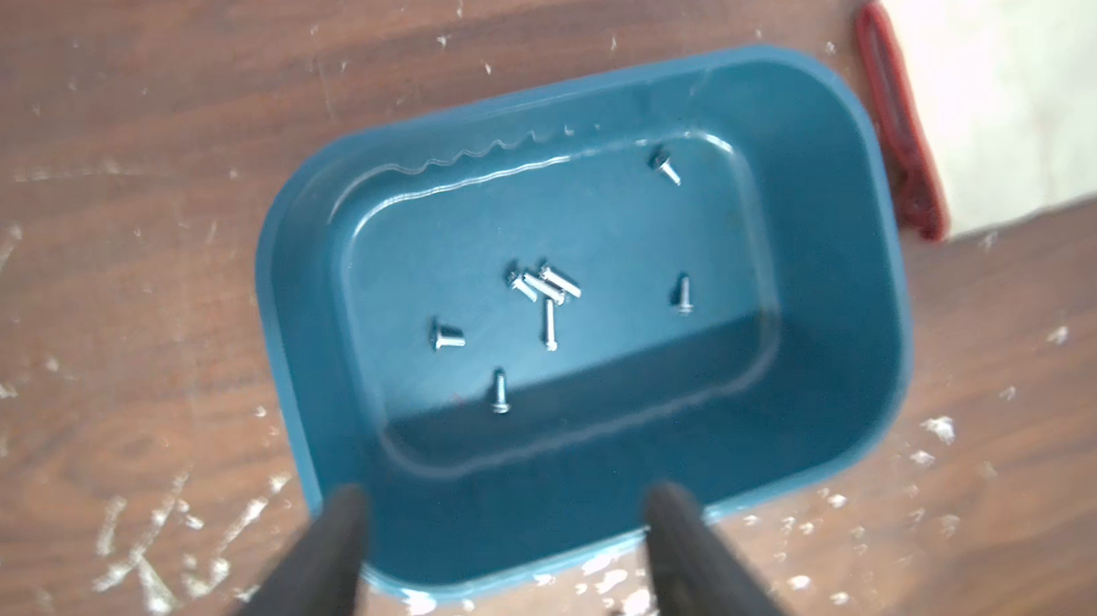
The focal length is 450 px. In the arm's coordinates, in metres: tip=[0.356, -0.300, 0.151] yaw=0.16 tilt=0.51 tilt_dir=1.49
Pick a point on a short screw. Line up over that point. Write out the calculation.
Short screw: at (500, 378)
Where the gripper would land: (465, 365)
Gap right in the picture ≈ 0.017 m
Gap up in the picture ≈ -0.006 m
Picture right, in the arm's axes = (cos(yaw), sin(yaw)) = (cos(0.16), sin(0.16)) = (0.987, 0.159)
Picture up, in the arm's axes = (-sin(yaw), cos(yaw)) = (-0.159, 0.987)
Move = gap right × picture right + gap up × picture up = 0.017 × (0.987, 0.159) + (-0.006) × (-0.159, 0.987) = (0.018, -0.003) m
Goal = tip + move = (0.356, -0.300) + (0.018, -0.003) = (0.374, -0.303) m
Length of the move = √(0.018² + (-0.003)²) = 0.018 m
Lined up already (within 0.02 m)? 0.018 < 0.02, so yes
